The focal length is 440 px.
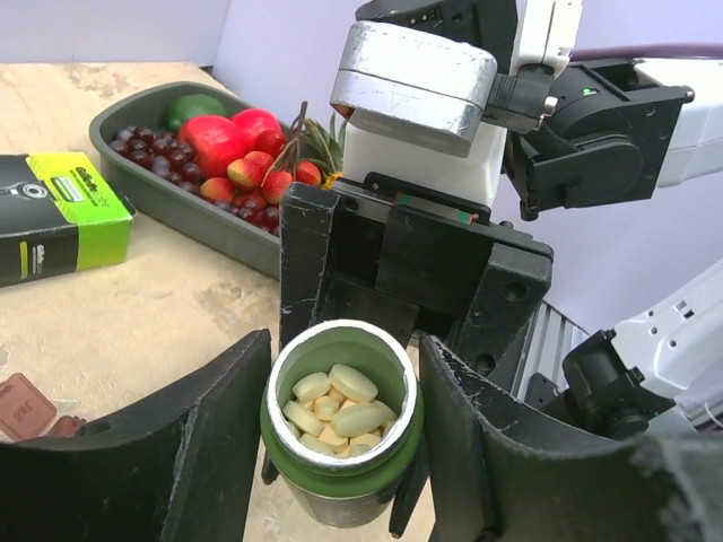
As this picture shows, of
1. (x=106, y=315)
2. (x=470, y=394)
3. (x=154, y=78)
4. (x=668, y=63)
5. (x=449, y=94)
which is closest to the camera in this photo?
(x=470, y=394)

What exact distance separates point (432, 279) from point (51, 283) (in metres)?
0.34

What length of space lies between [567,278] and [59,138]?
71.8 centimetres

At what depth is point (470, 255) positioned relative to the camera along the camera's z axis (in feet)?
0.54

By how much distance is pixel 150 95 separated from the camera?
0.52m

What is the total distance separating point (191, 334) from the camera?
15.29 inches

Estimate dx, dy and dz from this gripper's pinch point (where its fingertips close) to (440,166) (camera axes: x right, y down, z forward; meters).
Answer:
(0.034, -0.064, 0.012)

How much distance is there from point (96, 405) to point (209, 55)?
2.334 feet

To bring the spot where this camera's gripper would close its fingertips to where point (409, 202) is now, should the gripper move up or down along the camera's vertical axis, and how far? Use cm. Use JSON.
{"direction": "up", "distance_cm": 5.1}

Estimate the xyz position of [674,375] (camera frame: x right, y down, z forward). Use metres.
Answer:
(0.261, 0.086, 0.371)

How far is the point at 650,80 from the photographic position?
9.01 inches

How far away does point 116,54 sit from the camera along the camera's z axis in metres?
0.65

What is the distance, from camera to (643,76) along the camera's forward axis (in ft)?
0.76

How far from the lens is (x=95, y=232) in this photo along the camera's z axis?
0.36 m

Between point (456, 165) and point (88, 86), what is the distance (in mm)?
626

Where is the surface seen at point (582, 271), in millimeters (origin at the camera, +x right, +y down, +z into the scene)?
(336, -5, 690)

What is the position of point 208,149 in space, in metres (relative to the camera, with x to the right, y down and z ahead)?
(-0.183, -0.142, 0.499)

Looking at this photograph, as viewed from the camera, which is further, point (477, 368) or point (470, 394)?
point (477, 368)

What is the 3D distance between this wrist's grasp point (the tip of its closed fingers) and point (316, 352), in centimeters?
1.5

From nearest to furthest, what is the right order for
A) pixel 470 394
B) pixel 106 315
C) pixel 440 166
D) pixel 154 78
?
pixel 470 394
pixel 440 166
pixel 106 315
pixel 154 78

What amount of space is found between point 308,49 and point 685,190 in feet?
2.00

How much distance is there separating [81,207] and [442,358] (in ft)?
1.20

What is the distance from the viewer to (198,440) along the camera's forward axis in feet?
0.27

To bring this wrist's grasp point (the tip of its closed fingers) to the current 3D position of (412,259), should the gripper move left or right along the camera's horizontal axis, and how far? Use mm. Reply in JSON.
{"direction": "right", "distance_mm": 25}

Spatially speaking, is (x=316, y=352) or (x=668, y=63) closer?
(x=316, y=352)

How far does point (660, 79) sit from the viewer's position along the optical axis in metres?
0.23

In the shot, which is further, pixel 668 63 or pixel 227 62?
pixel 227 62
